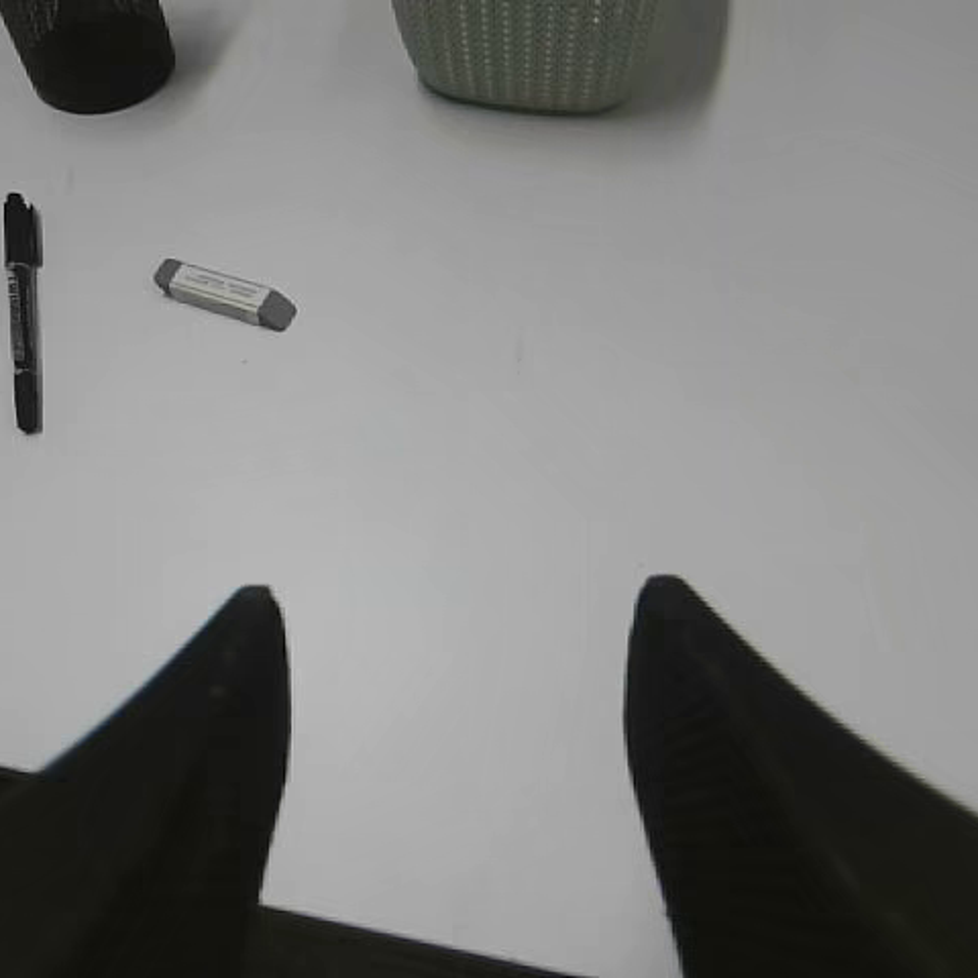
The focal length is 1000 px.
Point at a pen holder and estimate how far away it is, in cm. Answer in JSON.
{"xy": [94, 56], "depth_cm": 51.1}
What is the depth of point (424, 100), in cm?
53.4
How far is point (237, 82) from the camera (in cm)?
54.6
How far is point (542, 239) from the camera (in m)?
0.48
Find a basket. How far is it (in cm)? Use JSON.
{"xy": [538, 56], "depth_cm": 48.7}
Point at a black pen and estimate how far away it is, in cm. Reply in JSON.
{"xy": [17, 214], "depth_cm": 48.4}
